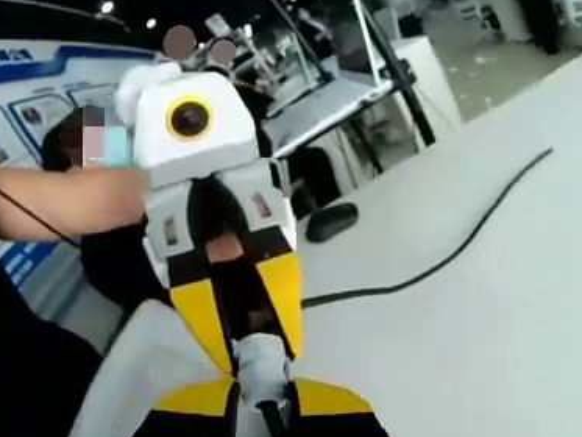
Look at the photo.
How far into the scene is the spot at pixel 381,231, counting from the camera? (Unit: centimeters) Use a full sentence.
The scene depth at the spot at pixel 381,231 is 48.9cm.
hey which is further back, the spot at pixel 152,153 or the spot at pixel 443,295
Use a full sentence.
Measured from the camera, the farther of the spot at pixel 152,153 and the spot at pixel 443,295 is the spot at pixel 443,295.
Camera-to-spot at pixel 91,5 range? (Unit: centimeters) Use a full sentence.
In camera coordinates, the spot at pixel 91,5 has a depth of 242.1cm.
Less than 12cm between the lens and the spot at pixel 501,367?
nope
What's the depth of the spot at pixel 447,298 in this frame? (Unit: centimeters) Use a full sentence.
The spot at pixel 447,298 has a depth from the camera of 32.6cm.
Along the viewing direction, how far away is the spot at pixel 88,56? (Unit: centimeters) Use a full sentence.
Relative to the camera, the spot at pixel 88,56 sits at a depth of 232.9cm.
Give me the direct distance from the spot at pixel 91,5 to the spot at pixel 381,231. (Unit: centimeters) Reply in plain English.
Straight-line distance, the spot at pixel 91,5 to the spot at pixel 381,231: 365.7cm.
